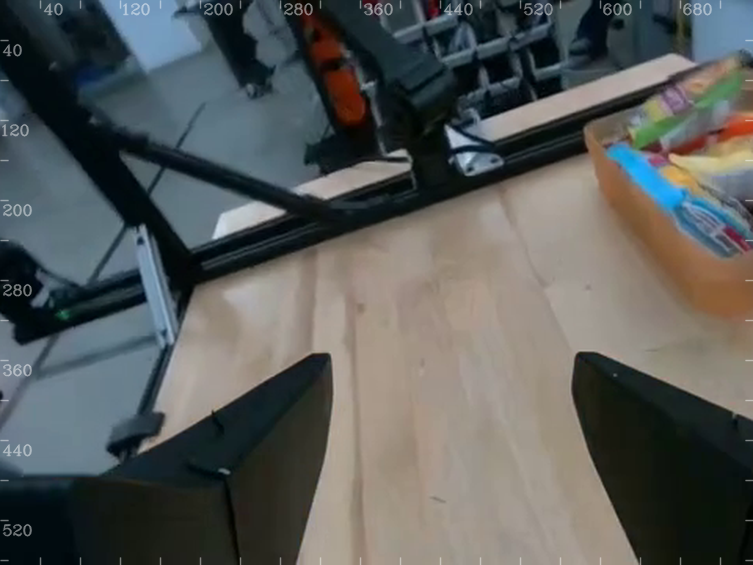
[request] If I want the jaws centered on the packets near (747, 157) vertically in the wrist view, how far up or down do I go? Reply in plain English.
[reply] I'd say 0.5 inches up.
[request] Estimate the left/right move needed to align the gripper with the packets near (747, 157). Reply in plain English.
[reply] 10.1 inches right, roughly.
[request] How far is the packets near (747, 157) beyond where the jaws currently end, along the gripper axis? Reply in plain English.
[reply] 11.9 inches.
